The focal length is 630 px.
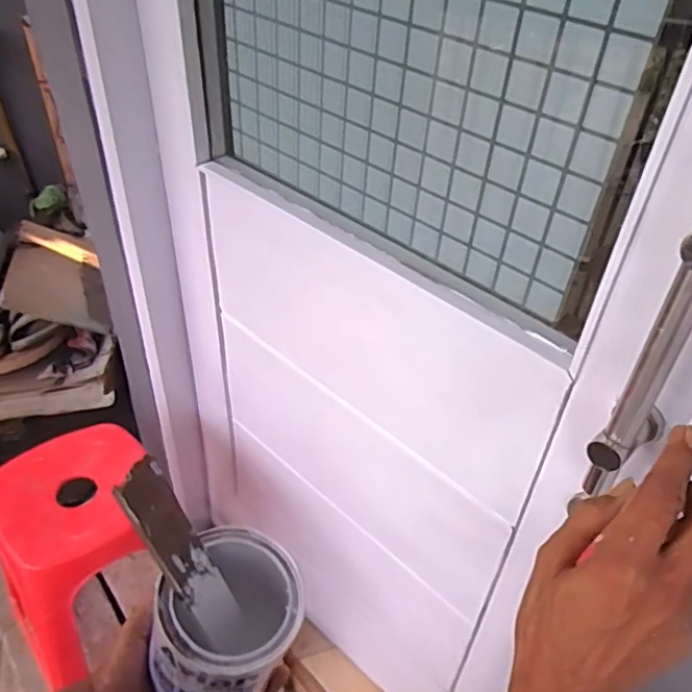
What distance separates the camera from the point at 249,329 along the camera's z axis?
3.571ft

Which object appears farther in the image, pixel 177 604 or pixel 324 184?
pixel 324 184

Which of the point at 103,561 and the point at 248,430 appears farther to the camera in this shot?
the point at 248,430

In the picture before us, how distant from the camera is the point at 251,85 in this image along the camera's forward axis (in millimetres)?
773

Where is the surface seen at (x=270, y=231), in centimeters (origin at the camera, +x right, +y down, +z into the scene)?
(-10.9, -16.5, 90.7)

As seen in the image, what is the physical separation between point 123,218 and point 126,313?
0.380 m

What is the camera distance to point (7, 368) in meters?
1.382

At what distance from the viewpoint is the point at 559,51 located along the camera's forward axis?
49.5 cm

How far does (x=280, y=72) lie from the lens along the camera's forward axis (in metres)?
0.729

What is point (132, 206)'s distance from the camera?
1.130 m

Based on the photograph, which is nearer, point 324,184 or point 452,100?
point 452,100

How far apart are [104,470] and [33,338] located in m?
0.490

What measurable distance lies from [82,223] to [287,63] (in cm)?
174.1

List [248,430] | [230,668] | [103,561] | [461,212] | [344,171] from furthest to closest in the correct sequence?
1. [248,430]
2. [103,561]
3. [344,171]
4. [461,212]
5. [230,668]

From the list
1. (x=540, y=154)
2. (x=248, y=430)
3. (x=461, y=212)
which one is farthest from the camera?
(x=248, y=430)

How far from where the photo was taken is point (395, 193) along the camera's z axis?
0.683 m

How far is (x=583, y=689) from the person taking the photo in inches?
12.07

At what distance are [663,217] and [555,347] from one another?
178mm

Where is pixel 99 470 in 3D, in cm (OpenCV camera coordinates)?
(-41.3, 20.8, 105.0)

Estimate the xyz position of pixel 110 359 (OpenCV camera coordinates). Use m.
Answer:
(-0.543, 0.030, 1.447)

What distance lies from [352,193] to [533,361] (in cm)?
28.2

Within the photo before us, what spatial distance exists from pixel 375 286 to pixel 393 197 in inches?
5.48

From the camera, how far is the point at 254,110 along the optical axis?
31.10 inches
